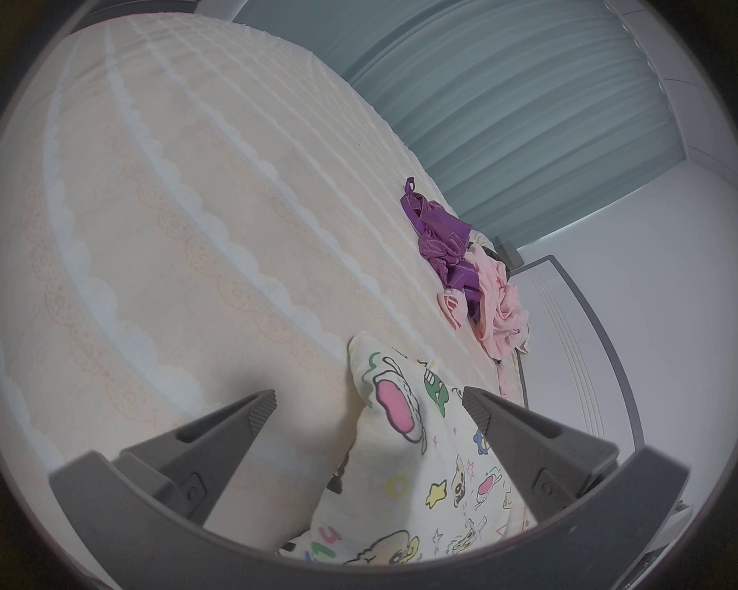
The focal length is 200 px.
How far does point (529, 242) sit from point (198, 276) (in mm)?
1890

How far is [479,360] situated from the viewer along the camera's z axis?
1.213 feet

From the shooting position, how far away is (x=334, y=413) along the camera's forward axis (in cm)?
11.6

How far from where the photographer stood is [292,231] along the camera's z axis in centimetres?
14.7

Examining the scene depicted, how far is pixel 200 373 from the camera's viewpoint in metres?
0.073

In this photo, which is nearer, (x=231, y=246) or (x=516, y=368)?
(x=231, y=246)

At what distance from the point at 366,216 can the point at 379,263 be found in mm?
68

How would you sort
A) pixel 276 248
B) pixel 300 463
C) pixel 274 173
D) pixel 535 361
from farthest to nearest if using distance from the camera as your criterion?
pixel 535 361, pixel 274 173, pixel 276 248, pixel 300 463

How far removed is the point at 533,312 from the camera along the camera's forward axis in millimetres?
887

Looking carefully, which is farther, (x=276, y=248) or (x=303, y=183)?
(x=303, y=183)

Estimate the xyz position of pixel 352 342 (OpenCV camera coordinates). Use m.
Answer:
(-0.012, 0.035, 0.148)

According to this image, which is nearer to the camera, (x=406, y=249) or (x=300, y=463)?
(x=300, y=463)

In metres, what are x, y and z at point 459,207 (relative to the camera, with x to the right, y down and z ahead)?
(0.651, -0.623, 1.283)

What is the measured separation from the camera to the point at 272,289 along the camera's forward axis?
0.119 metres

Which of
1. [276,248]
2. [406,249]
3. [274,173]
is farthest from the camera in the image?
[406,249]

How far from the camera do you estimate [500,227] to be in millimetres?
1355

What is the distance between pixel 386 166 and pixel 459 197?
1083 millimetres

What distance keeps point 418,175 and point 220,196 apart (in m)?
0.748

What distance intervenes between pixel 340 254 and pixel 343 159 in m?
0.188

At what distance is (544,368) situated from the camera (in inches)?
26.17

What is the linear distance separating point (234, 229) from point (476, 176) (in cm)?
149.4

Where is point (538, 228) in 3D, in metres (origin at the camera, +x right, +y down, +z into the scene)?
(1.329, -0.521, 1.218)

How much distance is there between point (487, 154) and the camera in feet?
3.282
